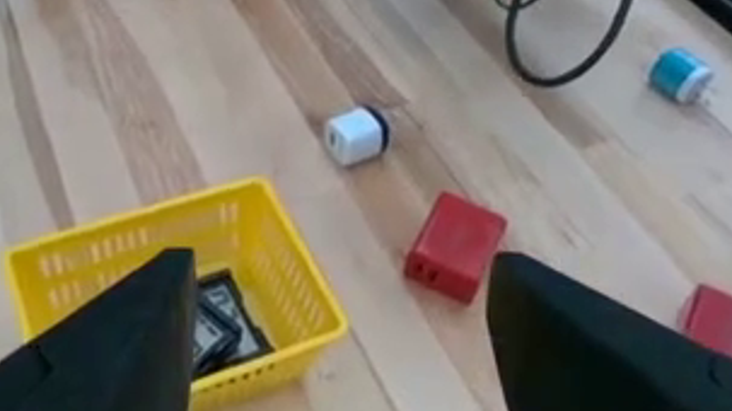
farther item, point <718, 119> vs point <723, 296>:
point <718, 119>
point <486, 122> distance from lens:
60 cm
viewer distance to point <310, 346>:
39 cm
